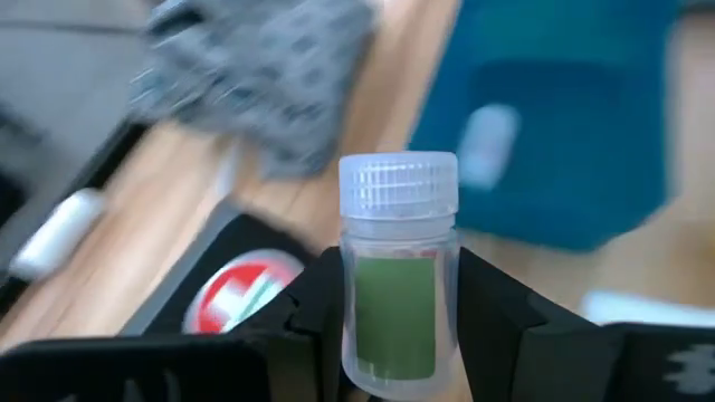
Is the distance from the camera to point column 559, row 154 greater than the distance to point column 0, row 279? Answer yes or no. no
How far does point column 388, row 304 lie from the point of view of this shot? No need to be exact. 85mm from the camera.
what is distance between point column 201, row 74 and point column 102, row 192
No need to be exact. It comes to 200mm.
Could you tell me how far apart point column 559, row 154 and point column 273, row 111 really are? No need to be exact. That's roughly 210mm.
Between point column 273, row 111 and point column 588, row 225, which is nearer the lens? The closer one is point column 588, row 225.
